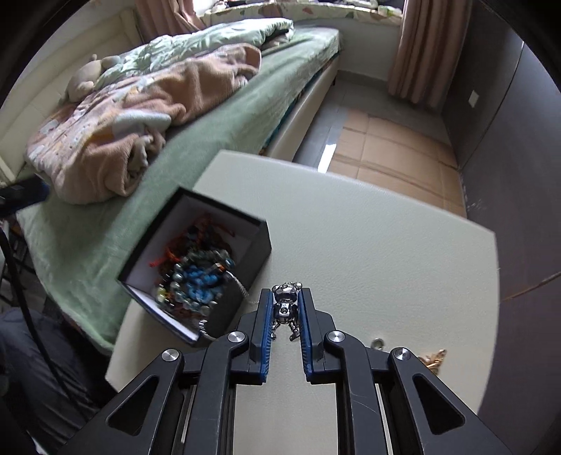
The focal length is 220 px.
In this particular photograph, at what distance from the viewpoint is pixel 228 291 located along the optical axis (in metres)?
0.17

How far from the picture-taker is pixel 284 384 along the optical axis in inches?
6.56

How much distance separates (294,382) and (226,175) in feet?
0.84

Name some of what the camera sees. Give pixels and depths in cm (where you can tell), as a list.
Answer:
- chain [238, 284]
- box [259, 241]: 18.2 cm
- ring [378, 344]
- table [368, 228]: 23.0 cm
- beads [196, 280]: 17.8 cm

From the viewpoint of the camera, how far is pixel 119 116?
0.24 metres

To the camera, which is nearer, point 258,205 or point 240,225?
point 240,225

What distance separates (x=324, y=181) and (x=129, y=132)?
0.33 metres

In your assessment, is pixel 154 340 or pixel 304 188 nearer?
pixel 154 340

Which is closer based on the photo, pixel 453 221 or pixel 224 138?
pixel 453 221

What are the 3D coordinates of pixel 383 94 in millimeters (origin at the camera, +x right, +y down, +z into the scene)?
(710, -1042, 1151)

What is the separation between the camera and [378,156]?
873mm

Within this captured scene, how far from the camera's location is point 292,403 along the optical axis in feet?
0.52

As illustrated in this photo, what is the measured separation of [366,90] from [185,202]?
5.169ft

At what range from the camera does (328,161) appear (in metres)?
0.87

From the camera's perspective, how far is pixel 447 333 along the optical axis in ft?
0.55

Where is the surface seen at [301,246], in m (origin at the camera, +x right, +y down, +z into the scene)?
(0.018, 0.006, 0.225)

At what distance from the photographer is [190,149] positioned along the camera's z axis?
0.31 metres

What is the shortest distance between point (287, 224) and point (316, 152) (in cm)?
77.0
